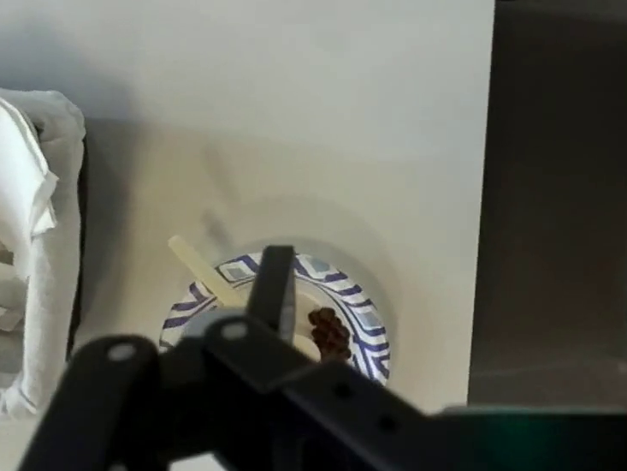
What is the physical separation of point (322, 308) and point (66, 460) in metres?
0.359

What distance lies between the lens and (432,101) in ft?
1.361

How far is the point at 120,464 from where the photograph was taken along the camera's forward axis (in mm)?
88

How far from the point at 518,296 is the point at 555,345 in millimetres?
130

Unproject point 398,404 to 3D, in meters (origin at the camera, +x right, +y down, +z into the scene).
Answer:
(0.012, 0.024, 0.090)

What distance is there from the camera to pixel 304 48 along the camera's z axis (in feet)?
1.330

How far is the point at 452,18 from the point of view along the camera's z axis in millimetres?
402

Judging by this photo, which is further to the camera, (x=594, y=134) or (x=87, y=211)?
(x=594, y=134)

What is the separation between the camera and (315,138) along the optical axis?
0.419 m

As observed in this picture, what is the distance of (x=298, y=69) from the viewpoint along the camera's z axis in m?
0.408

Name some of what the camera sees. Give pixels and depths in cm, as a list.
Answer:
- bowl (361, 301): 41.2 cm

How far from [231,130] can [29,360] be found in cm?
18.2

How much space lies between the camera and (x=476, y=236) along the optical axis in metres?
0.431

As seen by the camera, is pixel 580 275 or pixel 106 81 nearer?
pixel 106 81

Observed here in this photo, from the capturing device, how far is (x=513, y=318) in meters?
0.922

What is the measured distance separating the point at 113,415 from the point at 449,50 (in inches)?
14.41

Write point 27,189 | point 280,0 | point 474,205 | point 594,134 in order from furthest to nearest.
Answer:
point 594,134 > point 474,205 > point 280,0 > point 27,189

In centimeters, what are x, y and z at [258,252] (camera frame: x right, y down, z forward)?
(-3.7, 1.1, 43.5)
